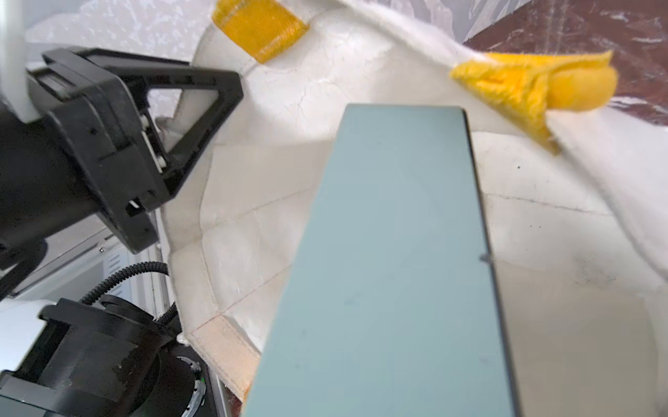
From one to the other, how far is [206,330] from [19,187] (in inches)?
5.47

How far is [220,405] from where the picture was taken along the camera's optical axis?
0.334 m

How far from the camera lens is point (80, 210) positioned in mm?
167

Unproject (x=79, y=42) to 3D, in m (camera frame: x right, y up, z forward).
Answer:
(-0.289, 0.174, 0.440)

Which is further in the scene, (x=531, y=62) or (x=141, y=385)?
(x=141, y=385)

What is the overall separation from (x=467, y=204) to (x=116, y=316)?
0.935 ft

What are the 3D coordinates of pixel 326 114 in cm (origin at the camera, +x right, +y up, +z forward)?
(-0.4, 5.3, 22.6)

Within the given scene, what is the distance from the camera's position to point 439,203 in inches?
3.15

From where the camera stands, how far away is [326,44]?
192 millimetres

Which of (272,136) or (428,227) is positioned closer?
(428,227)

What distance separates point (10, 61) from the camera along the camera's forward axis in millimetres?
141

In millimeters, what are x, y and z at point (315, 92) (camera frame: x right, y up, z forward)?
(-10, 63, 218)

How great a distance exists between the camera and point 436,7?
585mm

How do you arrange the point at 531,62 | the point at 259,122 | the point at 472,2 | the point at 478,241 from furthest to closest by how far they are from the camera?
the point at 472,2, the point at 259,122, the point at 531,62, the point at 478,241

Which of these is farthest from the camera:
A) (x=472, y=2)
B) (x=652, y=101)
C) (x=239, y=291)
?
(x=472, y=2)

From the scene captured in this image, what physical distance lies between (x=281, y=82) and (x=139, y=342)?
0.210m

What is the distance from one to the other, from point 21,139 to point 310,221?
0.143 meters

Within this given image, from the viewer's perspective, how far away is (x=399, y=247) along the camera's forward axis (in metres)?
0.073

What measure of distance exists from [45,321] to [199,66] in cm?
20.6

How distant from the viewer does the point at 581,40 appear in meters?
0.481

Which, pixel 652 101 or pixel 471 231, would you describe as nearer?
pixel 471 231

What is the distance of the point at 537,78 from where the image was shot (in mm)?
90
